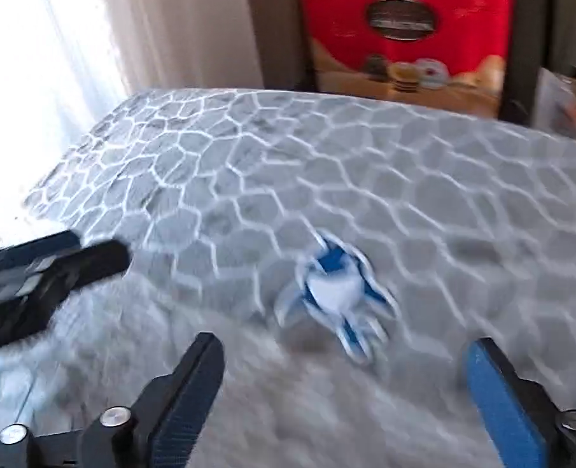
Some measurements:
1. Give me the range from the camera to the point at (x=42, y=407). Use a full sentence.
The distance between the lens and the point at (x=42, y=407) is 16.5 centimetres.
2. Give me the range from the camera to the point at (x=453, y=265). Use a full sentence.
The distance between the lens and the point at (x=453, y=265) is 17.9 centimetres.
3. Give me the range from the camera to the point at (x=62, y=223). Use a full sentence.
The distance between the lens and the point at (x=62, y=223) is 27.5 centimetres.
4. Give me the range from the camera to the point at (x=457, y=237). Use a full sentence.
The distance between the lens and the point at (x=457, y=237) is 18.9 centimetres.
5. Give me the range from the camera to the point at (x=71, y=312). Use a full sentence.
The distance between the lens and the point at (x=71, y=312) is 20.8 centimetres.
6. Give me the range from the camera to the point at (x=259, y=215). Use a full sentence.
The distance between the lens and the point at (x=259, y=215) is 23.0 centimetres.
